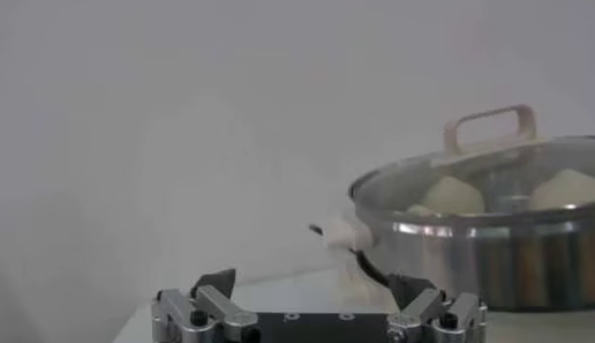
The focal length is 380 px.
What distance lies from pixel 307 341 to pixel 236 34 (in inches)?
23.23

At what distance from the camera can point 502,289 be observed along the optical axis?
261 millimetres

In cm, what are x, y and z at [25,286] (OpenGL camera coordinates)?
(-52.5, -22.2, -71.1)

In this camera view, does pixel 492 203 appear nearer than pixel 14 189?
Yes

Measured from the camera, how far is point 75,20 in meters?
0.628

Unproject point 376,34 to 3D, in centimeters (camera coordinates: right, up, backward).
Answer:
(13.4, 23.2, -65.5)

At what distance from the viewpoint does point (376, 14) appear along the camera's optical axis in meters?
0.648

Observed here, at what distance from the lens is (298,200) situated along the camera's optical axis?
71.1 centimetres

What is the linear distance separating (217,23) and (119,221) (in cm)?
39.7

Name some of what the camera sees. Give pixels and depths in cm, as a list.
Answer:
- steamer (522,256): 25.2 cm

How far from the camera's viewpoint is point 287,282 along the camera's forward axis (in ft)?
2.325

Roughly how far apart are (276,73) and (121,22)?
26.9 centimetres

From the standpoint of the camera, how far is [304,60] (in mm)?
660

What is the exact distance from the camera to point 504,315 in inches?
10.30

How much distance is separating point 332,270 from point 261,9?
1.582ft

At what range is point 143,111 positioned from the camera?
664mm

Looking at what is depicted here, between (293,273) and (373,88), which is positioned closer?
(373,88)
